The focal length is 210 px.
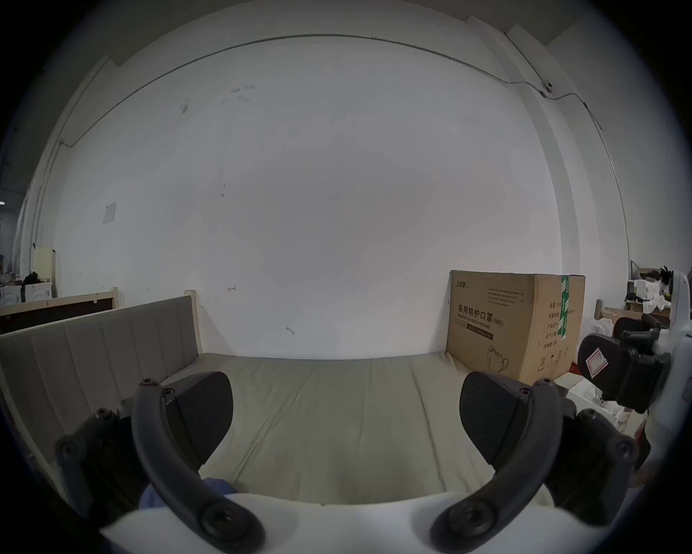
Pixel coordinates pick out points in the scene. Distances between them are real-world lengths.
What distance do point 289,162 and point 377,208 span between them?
1.861 feet

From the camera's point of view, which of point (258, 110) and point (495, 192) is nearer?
point (258, 110)

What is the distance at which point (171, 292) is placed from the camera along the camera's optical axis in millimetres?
996

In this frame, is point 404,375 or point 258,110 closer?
point 404,375

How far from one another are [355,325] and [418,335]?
1.228 feet

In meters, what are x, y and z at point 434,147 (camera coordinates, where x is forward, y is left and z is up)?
(1.083, -0.571, 0.834)

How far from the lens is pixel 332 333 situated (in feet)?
3.549

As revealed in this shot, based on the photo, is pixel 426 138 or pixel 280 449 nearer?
pixel 280 449

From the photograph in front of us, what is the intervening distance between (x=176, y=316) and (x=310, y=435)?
86.5cm

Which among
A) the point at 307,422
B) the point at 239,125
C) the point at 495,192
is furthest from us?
the point at 495,192

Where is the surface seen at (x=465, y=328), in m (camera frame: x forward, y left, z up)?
(0.952, -0.633, -0.271)

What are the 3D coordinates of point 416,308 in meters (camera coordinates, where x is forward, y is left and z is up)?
(1.114, -0.397, -0.180)

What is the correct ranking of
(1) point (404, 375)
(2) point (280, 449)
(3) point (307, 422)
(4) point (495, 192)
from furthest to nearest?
(4) point (495, 192)
(1) point (404, 375)
(3) point (307, 422)
(2) point (280, 449)

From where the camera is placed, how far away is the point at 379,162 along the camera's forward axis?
106.7 cm

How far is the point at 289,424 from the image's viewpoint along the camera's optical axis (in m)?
0.532

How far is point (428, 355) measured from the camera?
1075mm

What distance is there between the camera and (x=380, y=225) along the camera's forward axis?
1082 mm

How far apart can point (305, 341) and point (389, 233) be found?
0.738 metres

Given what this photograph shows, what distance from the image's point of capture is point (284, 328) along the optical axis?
1.062 m

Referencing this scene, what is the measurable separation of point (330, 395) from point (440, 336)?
767mm

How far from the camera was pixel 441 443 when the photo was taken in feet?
1.373

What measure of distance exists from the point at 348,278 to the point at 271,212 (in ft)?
1.808

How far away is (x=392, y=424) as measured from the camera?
0.539 metres
